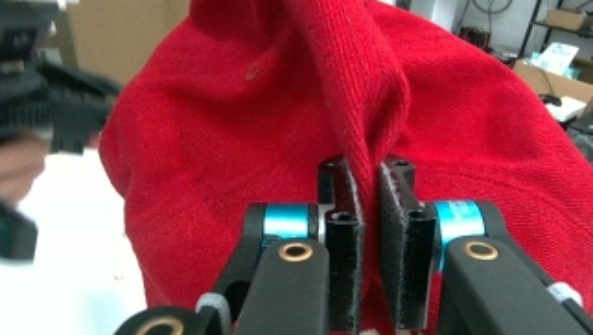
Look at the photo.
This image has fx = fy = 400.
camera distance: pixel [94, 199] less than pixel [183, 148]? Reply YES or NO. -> NO.
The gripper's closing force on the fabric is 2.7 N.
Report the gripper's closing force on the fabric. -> The gripper's closing force is 2.7 N.
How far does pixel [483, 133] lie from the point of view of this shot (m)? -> 0.133 m.
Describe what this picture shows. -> A black gripper with blue bands pinches a piece of red knit fabric in a cluttered indoor space.
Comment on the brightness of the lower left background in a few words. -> Very bright and washed out.
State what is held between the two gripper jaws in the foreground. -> A fold of red fabric.
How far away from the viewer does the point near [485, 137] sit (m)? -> 0.134 m.
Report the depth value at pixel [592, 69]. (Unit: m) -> 2.307 m.
